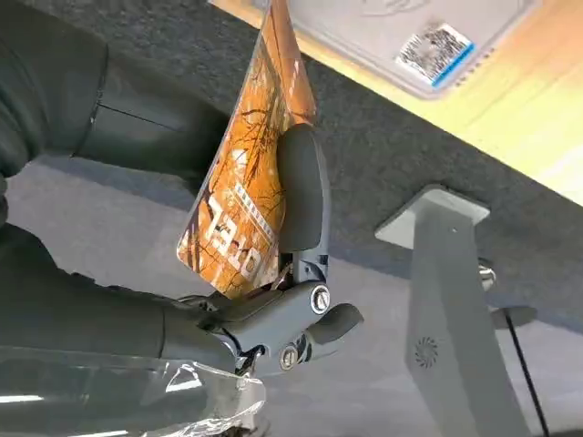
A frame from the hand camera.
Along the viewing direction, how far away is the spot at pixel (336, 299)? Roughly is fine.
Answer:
The camera is 2.00 meters from the spot at pixel (336, 299).
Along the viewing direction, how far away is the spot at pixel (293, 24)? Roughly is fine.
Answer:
The camera is 0.16 meters from the spot at pixel (293, 24).
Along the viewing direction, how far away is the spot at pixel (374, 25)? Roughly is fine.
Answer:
The camera is 0.15 meters from the spot at pixel (374, 25).
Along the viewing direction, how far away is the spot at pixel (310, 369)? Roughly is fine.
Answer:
The camera is 2.87 meters from the spot at pixel (310, 369).
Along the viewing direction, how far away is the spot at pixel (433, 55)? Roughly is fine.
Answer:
The camera is 0.16 meters from the spot at pixel (433, 55).
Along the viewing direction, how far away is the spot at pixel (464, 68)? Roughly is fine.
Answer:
The camera is 0.17 meters from the spot at pixel (464, 68).
